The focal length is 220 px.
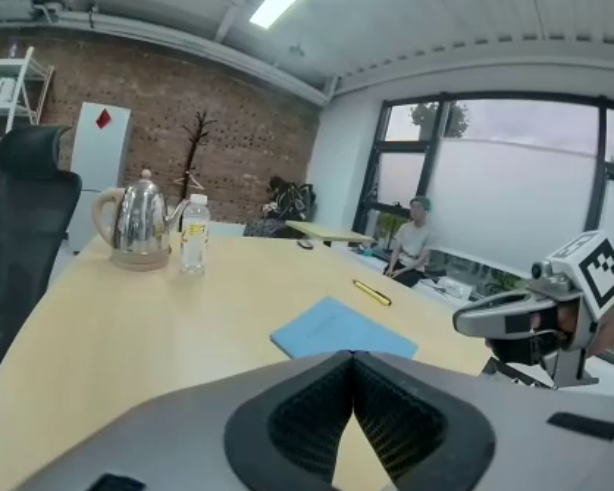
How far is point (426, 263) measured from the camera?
2.065 meters

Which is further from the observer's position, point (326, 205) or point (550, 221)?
point (326, 205)

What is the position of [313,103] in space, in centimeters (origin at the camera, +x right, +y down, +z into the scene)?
(4.4, -242.7, 344.3)

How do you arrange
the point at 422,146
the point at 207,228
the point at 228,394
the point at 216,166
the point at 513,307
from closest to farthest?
the point at 228,394 < the point at 513,307 < the point at 207,228 < the point at 422,146 < the point at 216,166

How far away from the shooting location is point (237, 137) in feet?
10.012

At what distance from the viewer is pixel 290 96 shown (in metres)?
3.218

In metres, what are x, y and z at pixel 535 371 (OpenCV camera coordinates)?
(1.673, 0.982, 0.994)

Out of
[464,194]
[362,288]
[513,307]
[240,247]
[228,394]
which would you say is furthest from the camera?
[464,194]

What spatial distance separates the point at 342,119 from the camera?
3.177 meters

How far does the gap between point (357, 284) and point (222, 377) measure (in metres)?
0.508

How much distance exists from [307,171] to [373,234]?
1627 mm

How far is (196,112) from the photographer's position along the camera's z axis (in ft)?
8.725

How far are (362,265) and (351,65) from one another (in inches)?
125.03

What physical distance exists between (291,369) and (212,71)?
373.4 cm

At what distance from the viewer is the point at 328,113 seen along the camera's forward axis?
3.444 m

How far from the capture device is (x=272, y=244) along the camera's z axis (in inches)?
39.16

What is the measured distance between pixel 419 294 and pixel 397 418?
2.489 ft

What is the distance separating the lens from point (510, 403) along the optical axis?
4.3cm

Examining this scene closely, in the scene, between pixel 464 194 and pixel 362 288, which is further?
pixel 464 194

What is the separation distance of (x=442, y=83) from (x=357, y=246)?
94.95 inches

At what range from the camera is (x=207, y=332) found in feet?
1.172

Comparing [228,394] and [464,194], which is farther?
[464,194]

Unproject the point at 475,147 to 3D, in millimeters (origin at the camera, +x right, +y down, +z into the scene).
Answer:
(1784, -1091, 1862)
